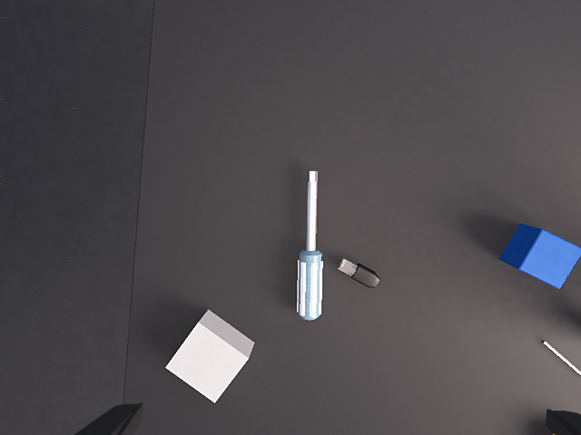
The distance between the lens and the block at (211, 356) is 14.4 in.
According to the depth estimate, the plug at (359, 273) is 14.4 in from the camera.
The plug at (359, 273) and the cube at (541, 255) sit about 6.0 in from each other.
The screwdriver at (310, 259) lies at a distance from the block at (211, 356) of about 5.2 in.
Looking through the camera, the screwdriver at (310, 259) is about 14.2 in away.
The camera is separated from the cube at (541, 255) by 12.9 in.
